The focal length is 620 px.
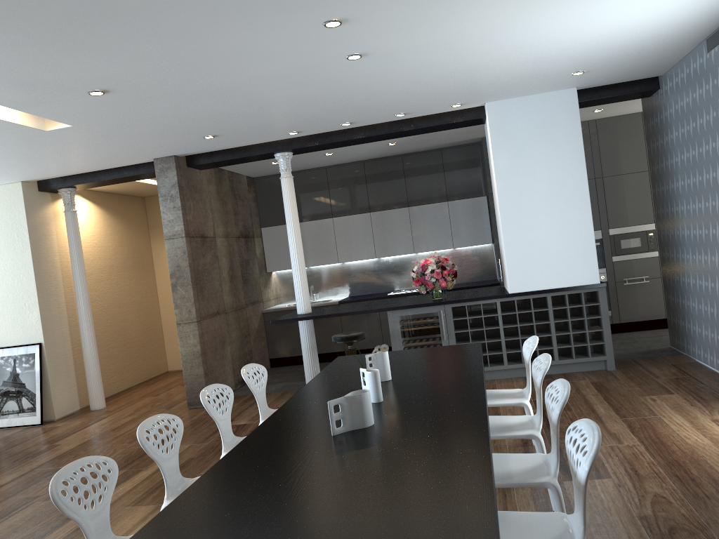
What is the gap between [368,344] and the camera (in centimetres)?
931

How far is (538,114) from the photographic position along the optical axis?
21.5ft

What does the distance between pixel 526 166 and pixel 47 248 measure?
5998 mm

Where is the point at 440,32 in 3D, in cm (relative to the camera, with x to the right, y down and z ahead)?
(55, -162, 426)

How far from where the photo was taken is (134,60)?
4.02 m

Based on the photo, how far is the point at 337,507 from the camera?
2083 mm

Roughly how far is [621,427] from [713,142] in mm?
2618

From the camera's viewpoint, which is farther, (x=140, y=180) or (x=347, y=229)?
(x=347, y=229)

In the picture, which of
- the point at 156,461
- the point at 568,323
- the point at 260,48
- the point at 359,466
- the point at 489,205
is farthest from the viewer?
the point at 489,205

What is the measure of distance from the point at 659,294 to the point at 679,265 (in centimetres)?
200

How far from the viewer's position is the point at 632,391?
5.69 meters

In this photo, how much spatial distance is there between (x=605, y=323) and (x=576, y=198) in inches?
53.1

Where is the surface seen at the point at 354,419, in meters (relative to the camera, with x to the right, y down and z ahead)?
(-0.02, 0.72, 2.99)

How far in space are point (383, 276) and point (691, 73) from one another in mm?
5417

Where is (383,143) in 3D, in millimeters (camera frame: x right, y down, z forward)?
(325, -1690, 8348)

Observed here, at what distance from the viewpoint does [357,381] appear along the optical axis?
4.12 metres

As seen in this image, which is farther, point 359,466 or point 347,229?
point 347,229

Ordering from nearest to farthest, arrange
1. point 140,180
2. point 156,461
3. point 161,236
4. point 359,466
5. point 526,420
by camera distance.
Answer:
point 359,466, point 156,461, point 526,420, point 140,180, point 161,236

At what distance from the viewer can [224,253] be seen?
330 inches

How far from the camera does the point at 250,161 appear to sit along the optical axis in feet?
25.5

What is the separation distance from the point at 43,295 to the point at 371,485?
6.87 meters

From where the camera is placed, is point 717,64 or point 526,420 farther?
point 717,64

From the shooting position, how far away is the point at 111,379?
355 inches
